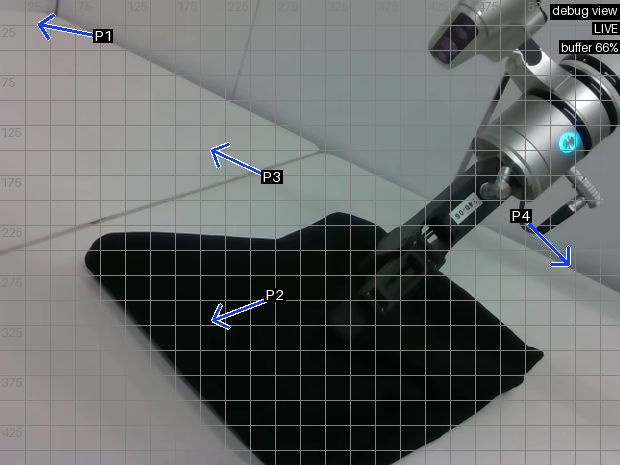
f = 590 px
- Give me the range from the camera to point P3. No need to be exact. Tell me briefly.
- Approximately 748 mm.
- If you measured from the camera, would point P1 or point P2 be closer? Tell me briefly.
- Point P2 is closer.
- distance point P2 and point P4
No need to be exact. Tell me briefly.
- It comes to 566 mm.
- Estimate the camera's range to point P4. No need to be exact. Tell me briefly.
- That's 808 mm.
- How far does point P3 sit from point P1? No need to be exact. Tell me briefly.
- Estimated: 469 mm.
